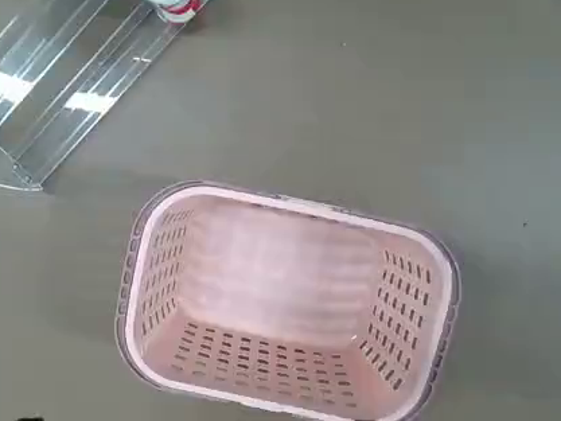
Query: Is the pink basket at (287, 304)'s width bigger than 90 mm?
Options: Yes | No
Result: Yes
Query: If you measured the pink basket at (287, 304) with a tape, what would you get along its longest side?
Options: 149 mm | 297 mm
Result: 297 mm
